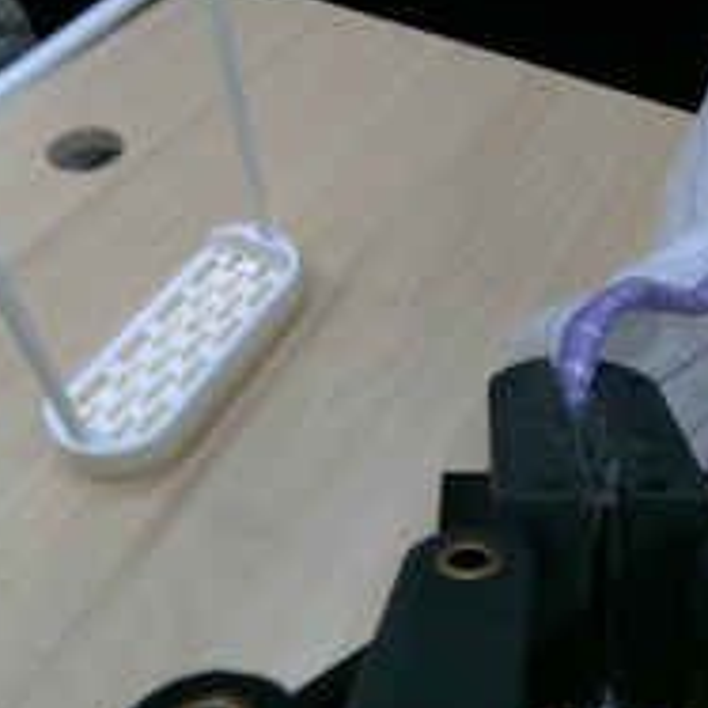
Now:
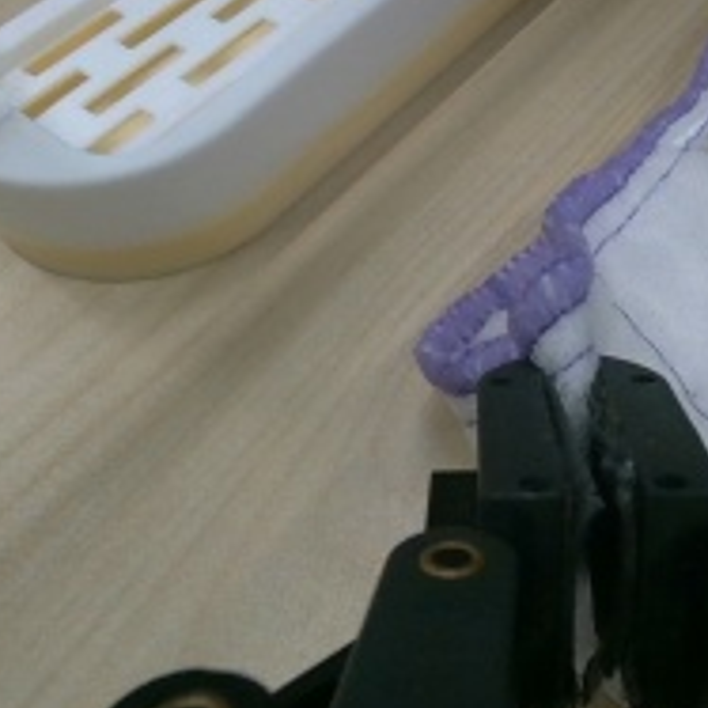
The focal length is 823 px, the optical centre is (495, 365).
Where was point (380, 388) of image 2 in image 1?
[230, 506]
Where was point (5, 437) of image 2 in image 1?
[98, 541]
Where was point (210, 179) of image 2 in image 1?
[163, 443]
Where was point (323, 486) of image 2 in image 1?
[214, 540]
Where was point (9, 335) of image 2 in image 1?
[89, 506]
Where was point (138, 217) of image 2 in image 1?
[139, 459]
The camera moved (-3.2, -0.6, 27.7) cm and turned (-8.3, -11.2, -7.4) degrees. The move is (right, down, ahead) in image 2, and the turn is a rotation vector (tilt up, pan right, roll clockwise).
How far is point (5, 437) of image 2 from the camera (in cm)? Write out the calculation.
Same point in image 1: (98, 541)
Lens distortion: small
With the camera's turn undone = (98, 541) rotated by (8.3, 11.2, 7.4) degrees = (276, 373)
Shift in x = 276 − 5 = 271 px
Pixels from centre = 276 − 495 = -219 px
Depth = (focal length × move right − pixels from centre × move ahead) / shift = (823 × (-3.2) − (-219) × 27.7) / 271 = (-2633.6 − (-6066.3)) / 271 = 3432.7 / 271 = 12.7 cm
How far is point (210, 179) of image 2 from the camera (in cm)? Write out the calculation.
Same point in image 1: (163, 443)
Lens distortion: small
With the camera's turn undone = (163, 443) rotated by (8.3, 11.2, 7.4) degrees = (339, 292)
Shift in x = 339 − 210 = 129 px
Pixels from centre = 339 − 495 = -156 px
Depth = (focal length × move right − pixels from centre × move ahead) / shift = (823 × (-3.2) − (-156) × 27.7) / 129 = (-2633.6 − (-4321.2)) / 129 = 1687.6 / 129 = 13.1 cm
